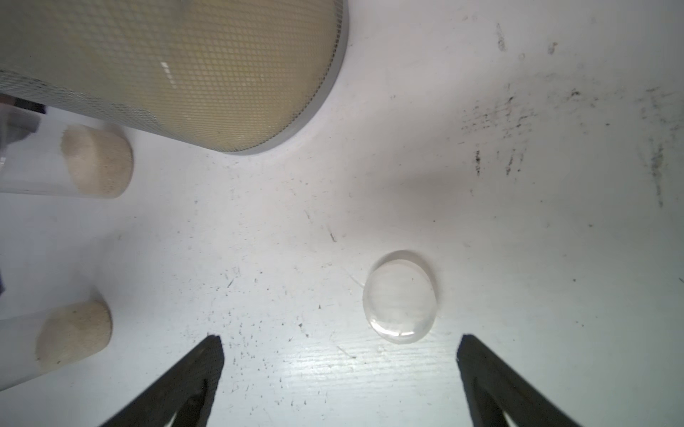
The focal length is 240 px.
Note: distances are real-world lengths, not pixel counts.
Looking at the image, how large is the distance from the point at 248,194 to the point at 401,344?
0.629ft

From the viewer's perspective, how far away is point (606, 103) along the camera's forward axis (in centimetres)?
15.5

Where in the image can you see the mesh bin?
(185, 74)

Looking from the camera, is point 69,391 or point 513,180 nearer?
point 513,180

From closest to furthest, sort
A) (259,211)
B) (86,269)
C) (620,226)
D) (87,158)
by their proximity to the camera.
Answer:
(620,226) < (259,211) < (87,158) < (86,269)

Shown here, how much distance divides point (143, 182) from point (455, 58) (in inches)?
14.38

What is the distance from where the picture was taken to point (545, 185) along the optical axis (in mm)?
163

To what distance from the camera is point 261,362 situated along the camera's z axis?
23.0cm

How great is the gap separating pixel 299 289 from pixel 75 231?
37.0 cm

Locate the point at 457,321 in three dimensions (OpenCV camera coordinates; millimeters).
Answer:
(87, 76, 177)

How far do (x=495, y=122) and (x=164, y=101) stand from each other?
223mm

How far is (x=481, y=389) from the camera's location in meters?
0.081

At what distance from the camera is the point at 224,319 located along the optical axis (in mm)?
247

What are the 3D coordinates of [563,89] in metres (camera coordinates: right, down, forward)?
(0.153, -0.077, 0.163)

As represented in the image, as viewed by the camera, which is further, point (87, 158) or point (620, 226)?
point (87, 158)

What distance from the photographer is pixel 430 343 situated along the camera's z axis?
7.16 inches

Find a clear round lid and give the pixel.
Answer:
[400, 298]

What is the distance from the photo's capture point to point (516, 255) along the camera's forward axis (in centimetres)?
16.7

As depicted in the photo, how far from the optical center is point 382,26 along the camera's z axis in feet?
0.687
